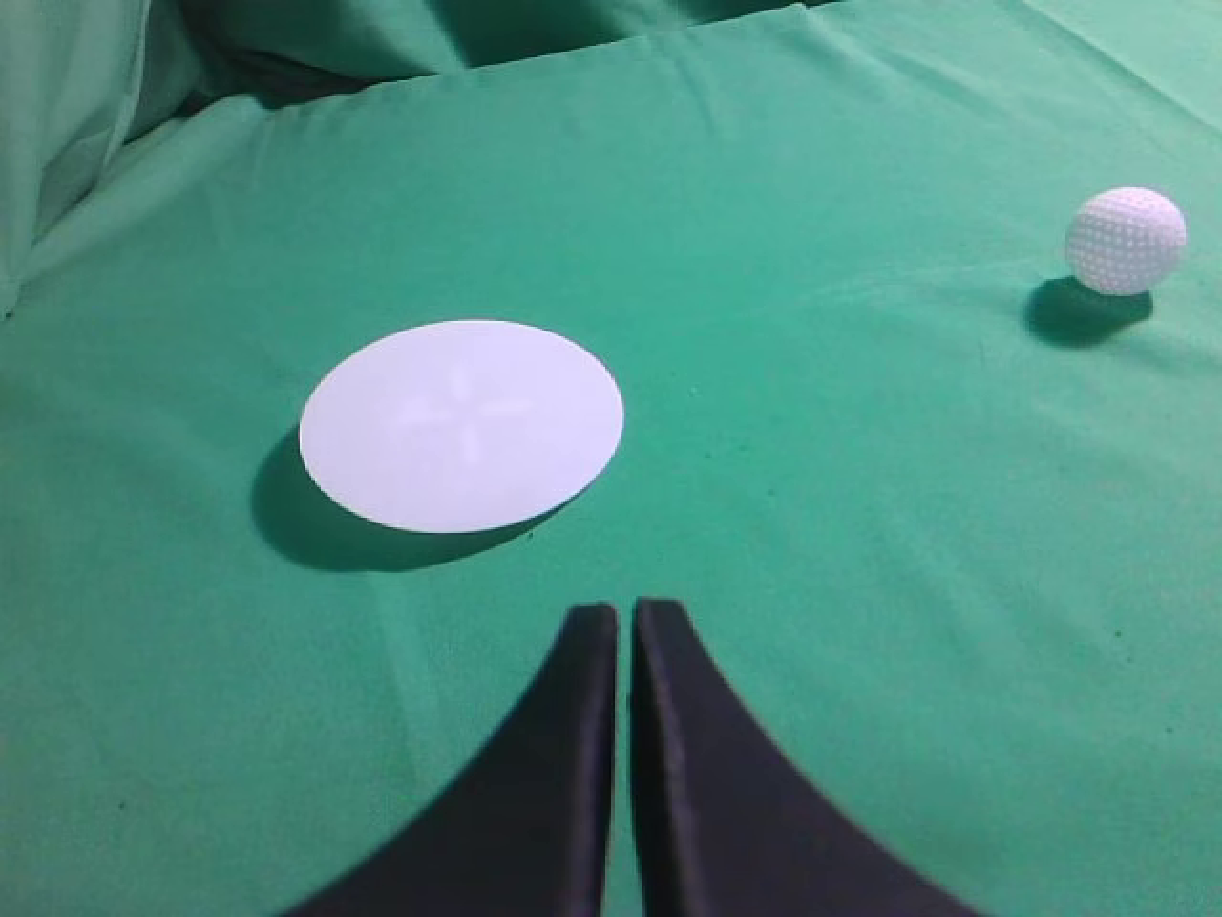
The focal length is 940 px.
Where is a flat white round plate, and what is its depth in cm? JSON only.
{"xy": [463, 426], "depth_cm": 34.5}
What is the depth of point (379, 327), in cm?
41.8
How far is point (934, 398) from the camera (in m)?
0.332
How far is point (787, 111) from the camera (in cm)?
53.8
